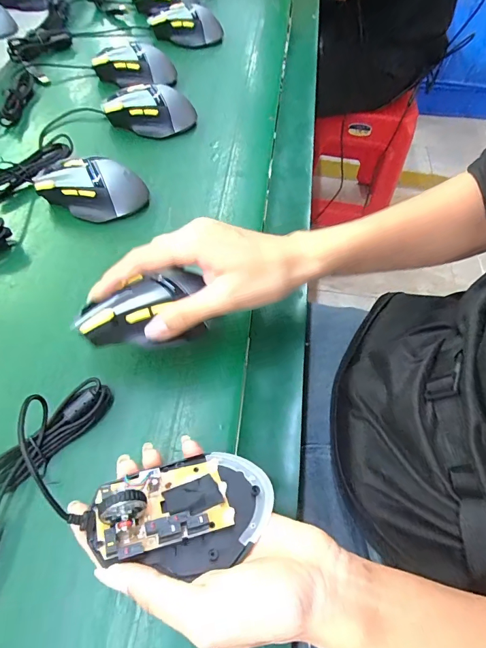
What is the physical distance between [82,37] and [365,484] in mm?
746

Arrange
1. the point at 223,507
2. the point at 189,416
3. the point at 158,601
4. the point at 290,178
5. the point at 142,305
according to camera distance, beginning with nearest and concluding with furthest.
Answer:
the point at 158,601
the point at 223,507
the point at 142,305
the point at 189,416
the point at 290,178

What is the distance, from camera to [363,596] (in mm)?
209

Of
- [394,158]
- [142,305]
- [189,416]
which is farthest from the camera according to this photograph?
[394,158]

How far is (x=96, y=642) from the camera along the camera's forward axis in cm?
23.8

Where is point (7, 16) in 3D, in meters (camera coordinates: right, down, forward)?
(-0.352, -0.459, 0.569)

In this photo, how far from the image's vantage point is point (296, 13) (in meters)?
0.71

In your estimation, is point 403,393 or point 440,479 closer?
point 440,479

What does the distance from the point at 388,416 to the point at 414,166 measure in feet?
5.98

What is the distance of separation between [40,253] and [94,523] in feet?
0.94

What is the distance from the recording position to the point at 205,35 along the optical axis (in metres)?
0.61

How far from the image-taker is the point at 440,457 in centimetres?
30.8

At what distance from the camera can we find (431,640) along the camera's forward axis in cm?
20.0

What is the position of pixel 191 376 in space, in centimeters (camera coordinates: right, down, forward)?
(-4.6, 4.7, 33.7)

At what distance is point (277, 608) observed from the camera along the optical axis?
189mm

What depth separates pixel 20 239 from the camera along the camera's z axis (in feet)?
1.31

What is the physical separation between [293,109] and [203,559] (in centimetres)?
55.9

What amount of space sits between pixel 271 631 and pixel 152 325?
19.0 cm

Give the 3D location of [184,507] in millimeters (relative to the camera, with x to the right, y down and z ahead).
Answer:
(-36, 114, 237)

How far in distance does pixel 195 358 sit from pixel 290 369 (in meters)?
0.09

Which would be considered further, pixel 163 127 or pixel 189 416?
pixel 163 127

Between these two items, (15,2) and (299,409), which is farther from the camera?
(15,2)

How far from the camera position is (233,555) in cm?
22.8
